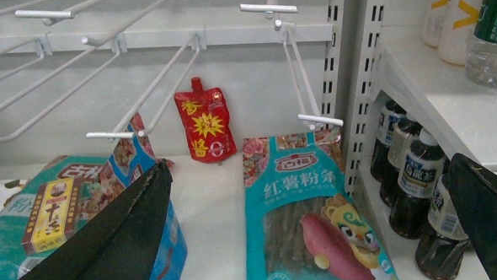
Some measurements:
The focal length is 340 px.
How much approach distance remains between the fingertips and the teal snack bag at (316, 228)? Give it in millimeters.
243 mm

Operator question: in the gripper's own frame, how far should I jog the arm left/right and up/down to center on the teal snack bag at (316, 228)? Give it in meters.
right 0.049 m, then down 0.327 m

